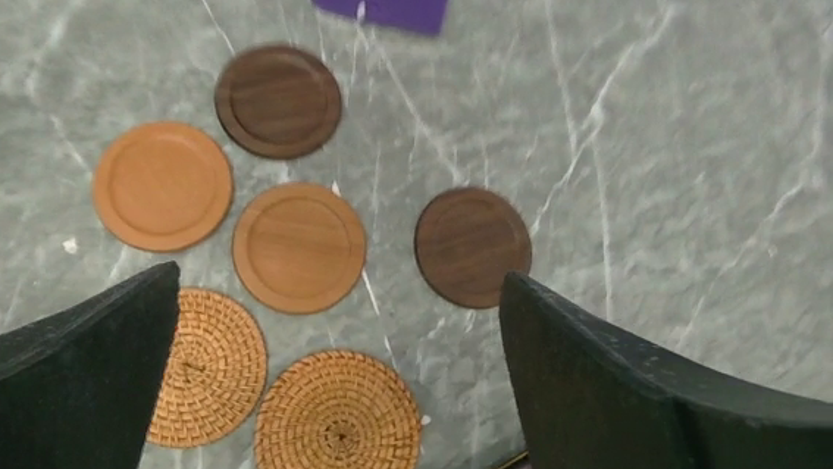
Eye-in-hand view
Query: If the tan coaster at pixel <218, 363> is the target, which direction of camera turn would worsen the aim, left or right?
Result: right
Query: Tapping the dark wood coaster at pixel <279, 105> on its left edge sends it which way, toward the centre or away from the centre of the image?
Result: toward the centre
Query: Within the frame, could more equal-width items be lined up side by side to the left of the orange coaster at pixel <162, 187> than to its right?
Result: no
